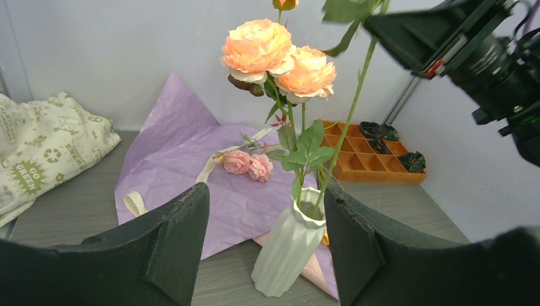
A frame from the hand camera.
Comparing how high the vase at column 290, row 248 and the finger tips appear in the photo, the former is lower.
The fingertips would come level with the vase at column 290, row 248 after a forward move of 0.079 metres.
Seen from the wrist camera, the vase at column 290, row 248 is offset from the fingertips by 0.034 metres to the right.
